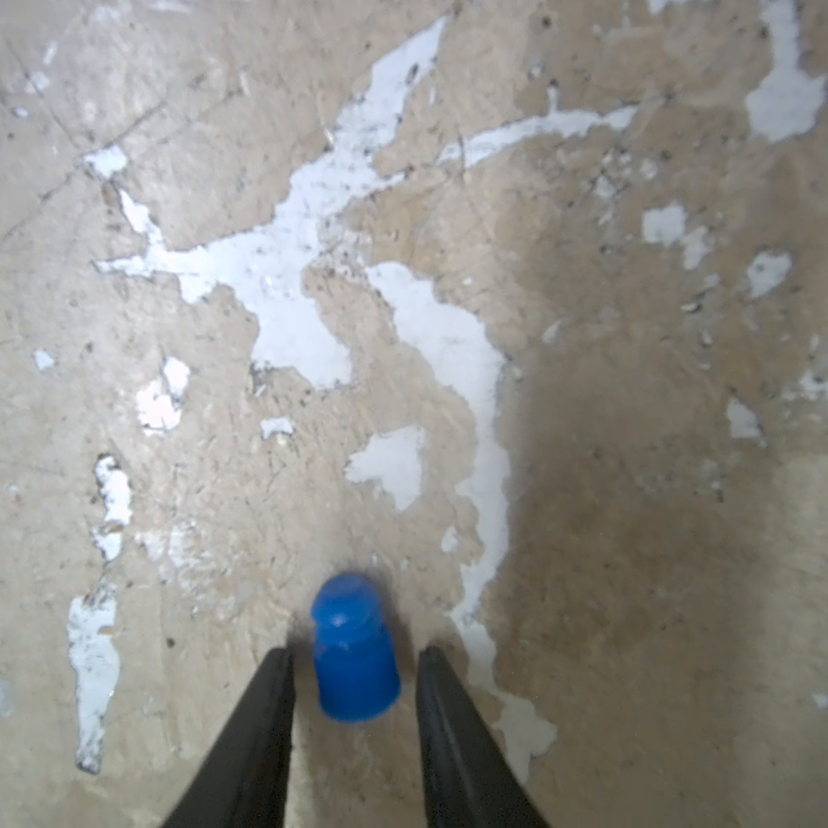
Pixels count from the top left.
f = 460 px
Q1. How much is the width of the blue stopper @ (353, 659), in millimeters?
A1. 15 millimeters

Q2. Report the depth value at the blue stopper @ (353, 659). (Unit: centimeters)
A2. Approximately 8.6 centimeters.

